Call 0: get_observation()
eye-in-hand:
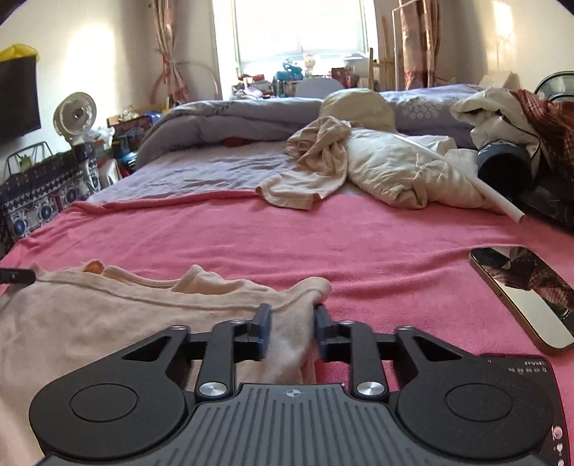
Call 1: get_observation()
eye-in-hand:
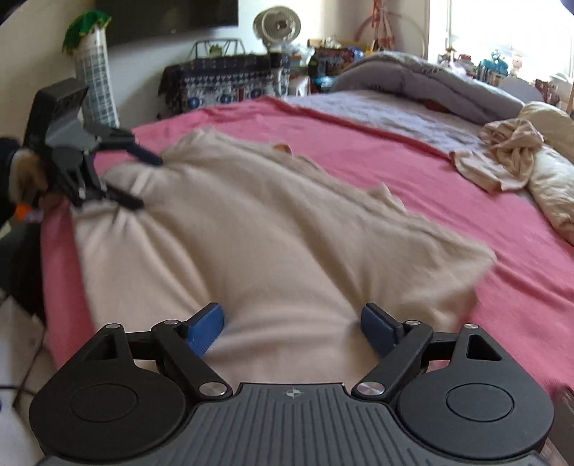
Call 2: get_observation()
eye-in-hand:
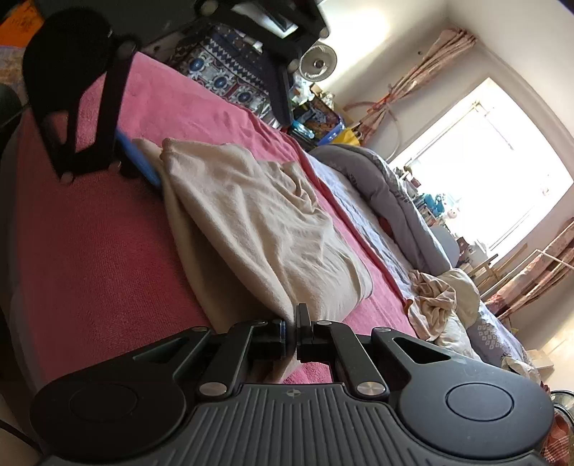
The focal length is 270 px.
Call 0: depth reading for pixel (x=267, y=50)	2377 millimeters.
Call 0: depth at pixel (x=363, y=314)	204 millimeters.
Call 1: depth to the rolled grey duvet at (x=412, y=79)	761 millimeters.
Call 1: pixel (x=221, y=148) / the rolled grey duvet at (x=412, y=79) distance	852 millimeters.
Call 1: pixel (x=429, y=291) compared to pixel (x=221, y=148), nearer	Pixel (x=429, y=291).
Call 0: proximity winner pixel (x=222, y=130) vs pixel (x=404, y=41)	Pixel (x=222, y=130).
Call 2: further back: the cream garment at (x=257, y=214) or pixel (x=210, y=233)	The cream garment at (x=257, y=214).
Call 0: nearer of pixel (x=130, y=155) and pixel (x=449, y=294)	Pixel (x=449, y=294).
